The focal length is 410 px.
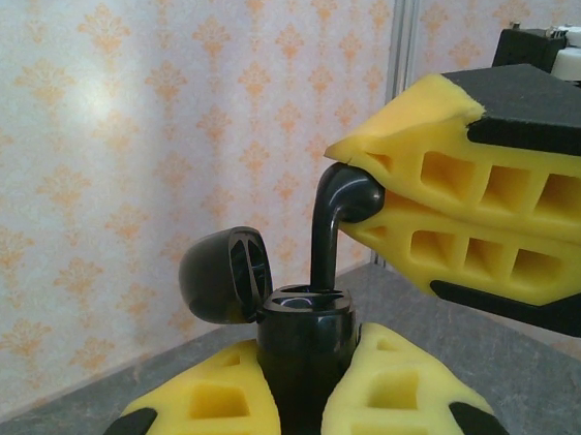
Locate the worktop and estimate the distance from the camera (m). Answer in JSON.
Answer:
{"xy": [552, 396], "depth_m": 0.573}

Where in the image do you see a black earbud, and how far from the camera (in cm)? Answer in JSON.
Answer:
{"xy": [332, 228], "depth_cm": 9.5}

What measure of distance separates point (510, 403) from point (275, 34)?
0.64m

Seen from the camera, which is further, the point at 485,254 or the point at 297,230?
the point at 297,230

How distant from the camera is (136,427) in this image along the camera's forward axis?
0.06 metres

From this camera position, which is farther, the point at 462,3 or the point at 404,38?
the point at 404,38

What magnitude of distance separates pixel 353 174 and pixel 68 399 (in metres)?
0.61

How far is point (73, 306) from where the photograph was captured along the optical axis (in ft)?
1.81

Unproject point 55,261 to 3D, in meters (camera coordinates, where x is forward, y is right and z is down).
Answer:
(0.520, -0.298, 0.056)

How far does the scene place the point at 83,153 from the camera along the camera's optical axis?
1.658 feet

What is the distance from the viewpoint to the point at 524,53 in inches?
6.22

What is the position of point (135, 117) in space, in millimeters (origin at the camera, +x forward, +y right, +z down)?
(533, -203, -132)

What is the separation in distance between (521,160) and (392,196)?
3.0 centimetres

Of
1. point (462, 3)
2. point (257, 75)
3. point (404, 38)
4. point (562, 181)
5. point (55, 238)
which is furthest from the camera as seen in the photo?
point (404, 38)

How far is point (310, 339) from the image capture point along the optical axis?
0.242 feet

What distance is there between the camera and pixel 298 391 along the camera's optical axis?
0.246 ft

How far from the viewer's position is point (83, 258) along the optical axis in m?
0.54

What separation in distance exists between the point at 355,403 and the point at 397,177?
0.170 feet

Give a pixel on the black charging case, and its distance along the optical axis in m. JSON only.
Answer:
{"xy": [306, 355], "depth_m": 0.074}

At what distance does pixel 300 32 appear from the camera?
659 millimetres
